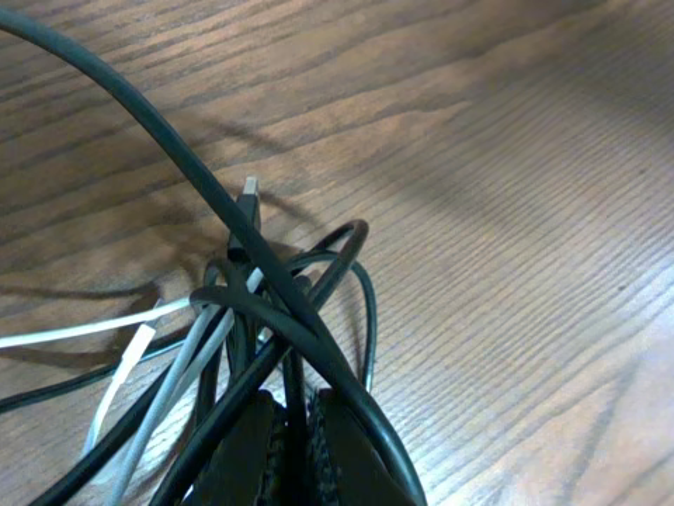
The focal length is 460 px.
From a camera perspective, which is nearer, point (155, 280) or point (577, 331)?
point (155, 280)

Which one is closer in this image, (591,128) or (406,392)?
(406,392)

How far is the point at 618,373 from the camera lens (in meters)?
0.281

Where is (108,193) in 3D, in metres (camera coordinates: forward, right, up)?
(0.176, -0.092, 0.024)

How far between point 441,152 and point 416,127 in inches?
0.74

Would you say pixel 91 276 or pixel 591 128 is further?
pixel 591 128

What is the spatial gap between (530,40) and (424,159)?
0.101 m

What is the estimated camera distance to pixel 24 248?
6.45 inches

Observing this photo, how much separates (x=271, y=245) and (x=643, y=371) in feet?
0.794

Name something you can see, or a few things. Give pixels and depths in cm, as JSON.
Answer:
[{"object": "small plug", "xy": [250, 190], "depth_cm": 19.8}]

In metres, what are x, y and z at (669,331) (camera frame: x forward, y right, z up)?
(0.299, 0.204, -0.048)

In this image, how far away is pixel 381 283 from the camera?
22.2cm

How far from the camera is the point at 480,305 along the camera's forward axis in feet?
0.801

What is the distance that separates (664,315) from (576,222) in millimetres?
90

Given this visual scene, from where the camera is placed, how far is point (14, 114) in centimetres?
16.4

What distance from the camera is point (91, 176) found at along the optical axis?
6.85 inches

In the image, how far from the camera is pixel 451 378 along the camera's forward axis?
0.236m

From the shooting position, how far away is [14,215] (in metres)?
0.163
